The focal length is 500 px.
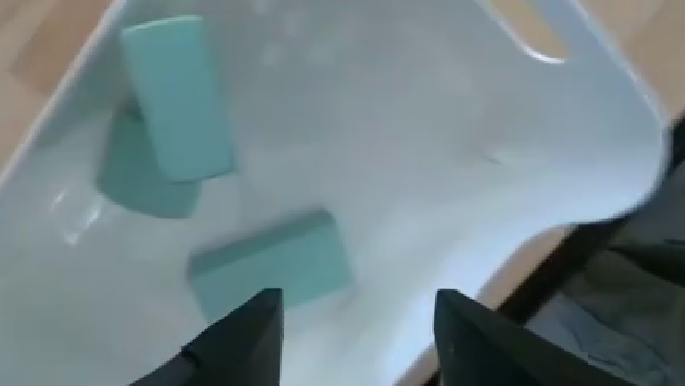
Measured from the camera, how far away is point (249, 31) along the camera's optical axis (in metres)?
0.179

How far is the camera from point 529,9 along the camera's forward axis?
205 millimetres

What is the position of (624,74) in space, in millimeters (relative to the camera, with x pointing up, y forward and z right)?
(29, 128, 70)

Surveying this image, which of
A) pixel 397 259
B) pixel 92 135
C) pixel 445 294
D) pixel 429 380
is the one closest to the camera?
pixel 445 294

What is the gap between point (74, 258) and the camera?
0.186 metres

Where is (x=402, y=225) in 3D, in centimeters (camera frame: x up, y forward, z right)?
(-1.5, 21.6, 2.6)

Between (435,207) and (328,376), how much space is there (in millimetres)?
89

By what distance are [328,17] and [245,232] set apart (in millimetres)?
88

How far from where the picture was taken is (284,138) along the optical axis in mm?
194

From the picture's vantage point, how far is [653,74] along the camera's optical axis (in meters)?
0.231

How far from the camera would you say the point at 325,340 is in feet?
0.711

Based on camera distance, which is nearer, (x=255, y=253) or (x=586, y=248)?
(x=255, y=253)

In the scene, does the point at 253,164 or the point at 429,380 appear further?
the point at 429,380

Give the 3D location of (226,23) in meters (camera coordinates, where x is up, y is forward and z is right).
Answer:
(0.059, 0.176, -0.041)

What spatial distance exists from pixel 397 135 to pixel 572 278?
12.6cm

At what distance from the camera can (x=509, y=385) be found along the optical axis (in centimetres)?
7.4

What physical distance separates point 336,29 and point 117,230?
0.370 feet

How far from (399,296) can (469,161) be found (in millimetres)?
67

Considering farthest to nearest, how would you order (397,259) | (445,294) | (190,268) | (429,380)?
(429,380)
(397,259)
(190,268)
(445,294)

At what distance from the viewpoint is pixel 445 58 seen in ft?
0.662

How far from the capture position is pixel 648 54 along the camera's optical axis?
227 mm

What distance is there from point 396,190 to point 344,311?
0.058 m

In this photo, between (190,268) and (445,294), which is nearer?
(445,294)
